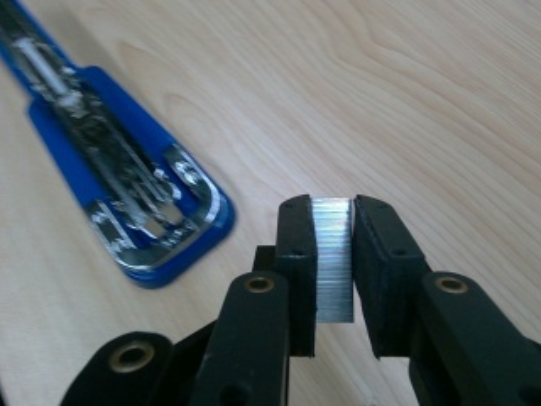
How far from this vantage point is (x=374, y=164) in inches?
7.21

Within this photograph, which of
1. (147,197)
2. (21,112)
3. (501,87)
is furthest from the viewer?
(21,112)

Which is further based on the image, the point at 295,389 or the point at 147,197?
the point at 147,197

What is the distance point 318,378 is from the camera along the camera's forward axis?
0.147 metres

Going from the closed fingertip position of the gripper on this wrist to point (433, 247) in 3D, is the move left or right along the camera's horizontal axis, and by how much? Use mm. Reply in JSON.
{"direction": "right", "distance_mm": 56}

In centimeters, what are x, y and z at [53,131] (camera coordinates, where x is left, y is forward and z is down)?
(11.3, 20.0, -3.8)

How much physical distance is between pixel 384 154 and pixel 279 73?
8.0 centimetres

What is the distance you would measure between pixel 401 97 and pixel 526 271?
0.354 feet

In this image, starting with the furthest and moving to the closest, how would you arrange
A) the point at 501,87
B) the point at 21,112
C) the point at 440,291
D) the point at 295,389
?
the point at 21,112, the point at 501,87, the point at 295,389, the point at 440,291

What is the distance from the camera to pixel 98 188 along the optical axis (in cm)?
17.7

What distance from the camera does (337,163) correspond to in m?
0.186

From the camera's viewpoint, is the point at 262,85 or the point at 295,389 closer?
the point at 295,389

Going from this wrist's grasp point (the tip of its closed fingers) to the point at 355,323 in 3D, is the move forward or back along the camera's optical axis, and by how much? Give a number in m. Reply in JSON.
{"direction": "forward", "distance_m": 0.042}

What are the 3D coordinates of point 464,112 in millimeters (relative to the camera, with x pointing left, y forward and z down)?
(-104, 189, -49)

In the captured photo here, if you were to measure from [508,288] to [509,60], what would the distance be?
0.441 feet

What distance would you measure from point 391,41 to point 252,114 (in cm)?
9.6

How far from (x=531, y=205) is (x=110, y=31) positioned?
26.6cm

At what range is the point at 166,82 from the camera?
0.730ft

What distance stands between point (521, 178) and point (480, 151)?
23 mm

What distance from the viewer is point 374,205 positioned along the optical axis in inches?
3.67

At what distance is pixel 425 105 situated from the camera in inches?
7.64

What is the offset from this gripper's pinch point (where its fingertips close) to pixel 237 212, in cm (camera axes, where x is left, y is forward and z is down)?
(3.4, 7.0, -0.2)

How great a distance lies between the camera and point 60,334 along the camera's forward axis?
168mm

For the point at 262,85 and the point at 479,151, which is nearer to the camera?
the point at 479,151

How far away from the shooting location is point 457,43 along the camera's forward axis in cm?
21.0

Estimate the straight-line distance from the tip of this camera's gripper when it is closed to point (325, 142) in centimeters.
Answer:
9.0

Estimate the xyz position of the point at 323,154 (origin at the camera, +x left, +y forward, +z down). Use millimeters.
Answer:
(-28, 189, -25)
